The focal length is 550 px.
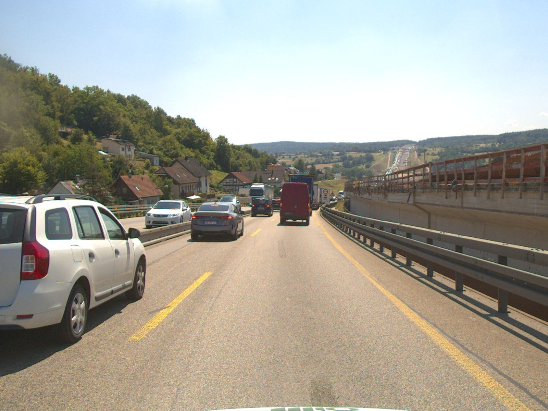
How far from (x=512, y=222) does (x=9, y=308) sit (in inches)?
882

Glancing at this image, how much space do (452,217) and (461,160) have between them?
6.40m

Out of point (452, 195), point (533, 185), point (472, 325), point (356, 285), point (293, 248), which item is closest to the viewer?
point (472, 325)

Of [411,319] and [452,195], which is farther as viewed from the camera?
[452,195]

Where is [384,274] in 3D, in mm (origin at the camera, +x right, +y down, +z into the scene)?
(2379, 1428, 11917)

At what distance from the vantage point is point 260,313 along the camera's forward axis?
7.68 meters

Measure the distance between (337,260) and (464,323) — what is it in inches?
306

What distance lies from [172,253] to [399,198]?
29.2m

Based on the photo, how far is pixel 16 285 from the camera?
4.67 meters

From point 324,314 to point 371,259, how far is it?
7721 millimetres

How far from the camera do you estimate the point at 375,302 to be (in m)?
8.61

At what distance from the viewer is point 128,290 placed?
26.0 ft

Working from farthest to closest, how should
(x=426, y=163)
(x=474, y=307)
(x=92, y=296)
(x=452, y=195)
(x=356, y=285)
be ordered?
(x=426, y=163)
(x=452, y=195)
(x=356, y=285)
(x=474, y=307)
(x=92, y=296)

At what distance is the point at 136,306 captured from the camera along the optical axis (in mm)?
8139

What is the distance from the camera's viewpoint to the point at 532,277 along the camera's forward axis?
646cm

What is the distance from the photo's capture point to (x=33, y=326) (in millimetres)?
4911

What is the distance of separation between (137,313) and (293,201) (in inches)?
1099

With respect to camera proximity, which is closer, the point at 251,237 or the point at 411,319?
the point at 411,319

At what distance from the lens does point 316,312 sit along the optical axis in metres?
7.81

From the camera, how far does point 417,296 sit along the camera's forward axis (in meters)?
9.30

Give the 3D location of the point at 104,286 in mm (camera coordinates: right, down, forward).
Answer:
(-2079, 950, 6825)

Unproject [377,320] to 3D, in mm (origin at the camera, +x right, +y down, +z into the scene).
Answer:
(1377, 1457, 7348)

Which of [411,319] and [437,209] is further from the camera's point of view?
[437,209]
